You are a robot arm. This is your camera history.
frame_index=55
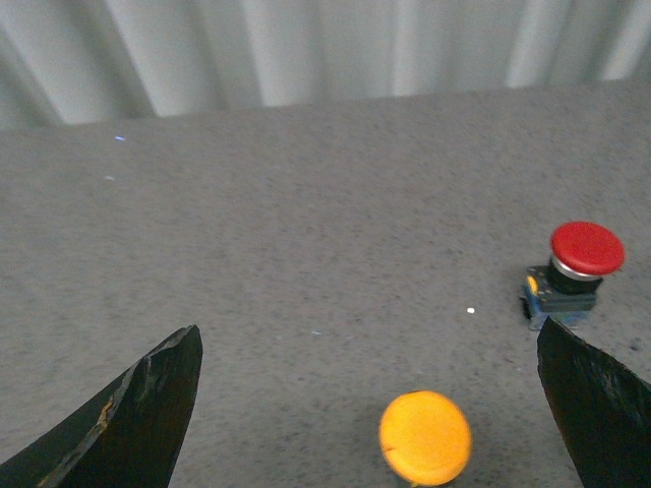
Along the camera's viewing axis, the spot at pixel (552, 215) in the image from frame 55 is 13.8 inches out.
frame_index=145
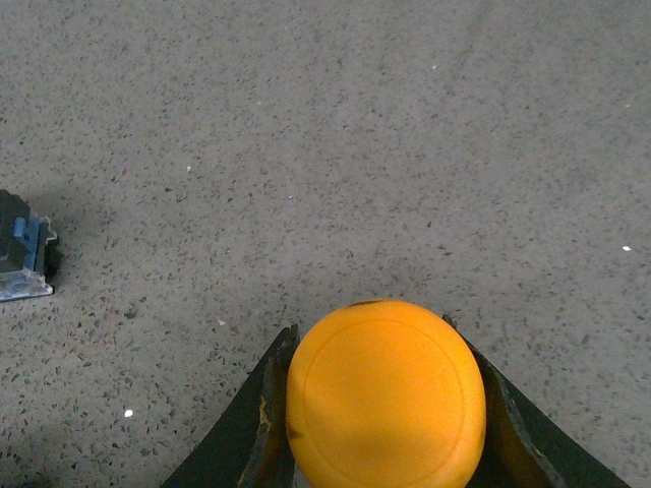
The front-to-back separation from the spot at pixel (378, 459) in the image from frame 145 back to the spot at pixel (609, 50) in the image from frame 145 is 9.9 inches.
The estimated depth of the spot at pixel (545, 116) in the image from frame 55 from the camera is 17.9 inches.
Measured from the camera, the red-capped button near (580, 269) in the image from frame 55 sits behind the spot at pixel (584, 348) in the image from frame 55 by 5.6 inches.
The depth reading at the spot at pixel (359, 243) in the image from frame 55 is 13.8 inches.
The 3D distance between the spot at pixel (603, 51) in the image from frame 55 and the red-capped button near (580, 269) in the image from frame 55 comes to 15.8 inches.
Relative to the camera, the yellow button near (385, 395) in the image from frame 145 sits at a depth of 2.8 inches.
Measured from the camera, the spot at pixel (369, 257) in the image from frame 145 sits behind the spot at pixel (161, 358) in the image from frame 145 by 1.4 inches.
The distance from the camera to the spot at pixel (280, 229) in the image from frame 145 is 8.0 inches.
